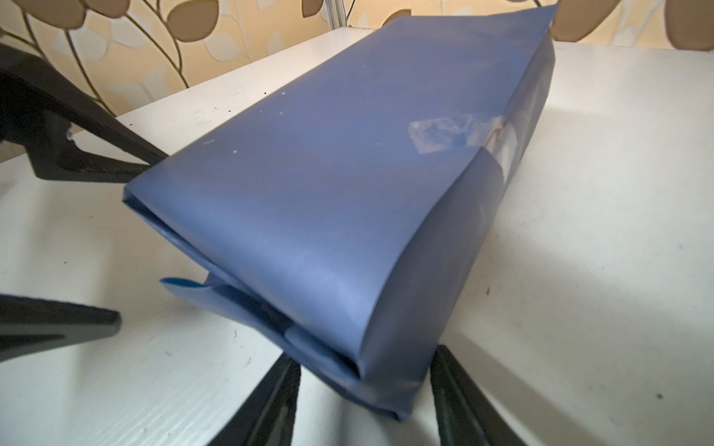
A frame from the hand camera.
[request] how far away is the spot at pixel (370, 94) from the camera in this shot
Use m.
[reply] 0.125 m.
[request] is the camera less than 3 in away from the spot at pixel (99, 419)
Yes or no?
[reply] No.
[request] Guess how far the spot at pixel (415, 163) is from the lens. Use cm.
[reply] 8.6 cm.
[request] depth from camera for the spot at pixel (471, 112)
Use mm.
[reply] 103 mm.
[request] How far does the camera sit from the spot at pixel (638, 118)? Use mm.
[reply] 200 mm.
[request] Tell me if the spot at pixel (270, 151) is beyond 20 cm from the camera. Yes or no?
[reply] No.
